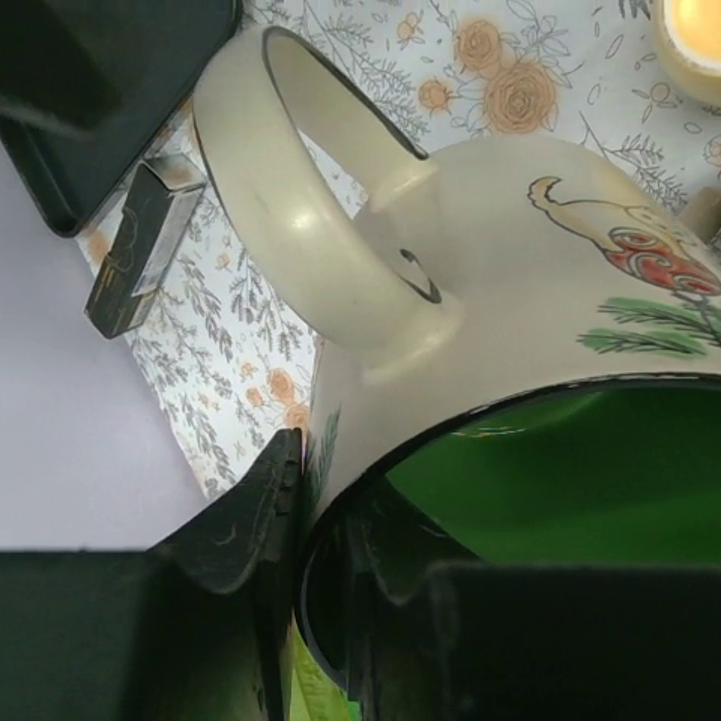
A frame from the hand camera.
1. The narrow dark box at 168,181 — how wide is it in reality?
Width-wise, the narrow dark box at 168,181 comes in at 5.2 centimetres.
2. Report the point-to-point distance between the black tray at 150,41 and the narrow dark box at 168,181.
The actual distance between the black tray at 150,41 and the narrow dark box at 168,181 is close to 12.4 centimetres.
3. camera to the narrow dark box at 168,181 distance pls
Looking through the camera, the narrow dark box at 168,181 is about 52.0 centimetres away.
